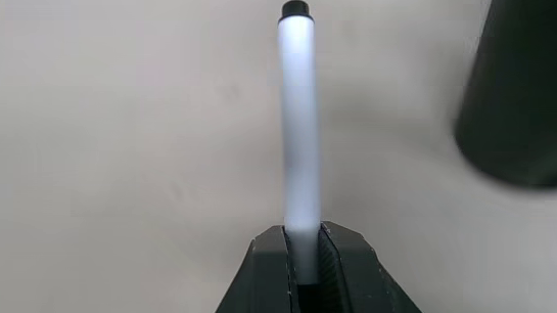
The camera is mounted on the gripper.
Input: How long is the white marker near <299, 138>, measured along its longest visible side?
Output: Around 6.4 centimetres long.
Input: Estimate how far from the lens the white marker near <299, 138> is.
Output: Looks like 9.0 centimetres.
